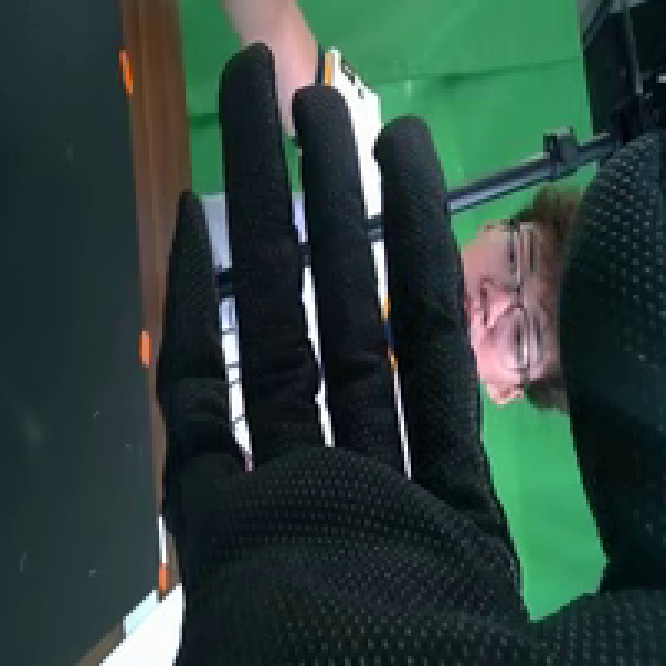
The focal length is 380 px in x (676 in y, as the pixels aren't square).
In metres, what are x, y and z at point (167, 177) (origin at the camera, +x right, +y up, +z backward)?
(-0.193, 0.102, -0.426)

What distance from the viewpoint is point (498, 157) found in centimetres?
136.1

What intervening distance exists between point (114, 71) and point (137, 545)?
24.2cm

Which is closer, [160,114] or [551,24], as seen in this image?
[160,114]

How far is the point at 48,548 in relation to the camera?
20.8cm

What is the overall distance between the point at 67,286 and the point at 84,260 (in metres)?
0.023

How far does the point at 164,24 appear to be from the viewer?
469 mm

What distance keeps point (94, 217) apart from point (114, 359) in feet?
0.212

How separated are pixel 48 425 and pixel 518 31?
1.409 metres

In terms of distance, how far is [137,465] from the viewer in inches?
11.82

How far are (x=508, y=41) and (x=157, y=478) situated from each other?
1.324m

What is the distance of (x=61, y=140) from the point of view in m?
0.256

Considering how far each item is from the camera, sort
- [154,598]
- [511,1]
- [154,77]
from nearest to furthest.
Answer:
1. [154,598]
2. [154,77]
3. [511,1]

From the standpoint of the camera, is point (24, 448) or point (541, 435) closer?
point (24, 448)

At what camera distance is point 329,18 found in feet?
3.831

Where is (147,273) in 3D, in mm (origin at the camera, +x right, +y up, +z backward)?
(-180, 32, -355)

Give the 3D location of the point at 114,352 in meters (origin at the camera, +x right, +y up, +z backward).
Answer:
(-0.173, -0.009, -0.289)

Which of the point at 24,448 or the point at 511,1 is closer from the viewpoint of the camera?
the point at 24,448

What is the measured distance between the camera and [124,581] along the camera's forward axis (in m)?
0.267

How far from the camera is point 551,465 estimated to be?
126.5 cm

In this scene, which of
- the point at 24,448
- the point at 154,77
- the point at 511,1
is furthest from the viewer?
the point at 511,1

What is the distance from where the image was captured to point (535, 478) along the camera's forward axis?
1281 mm

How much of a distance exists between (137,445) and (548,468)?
1319 millimetres
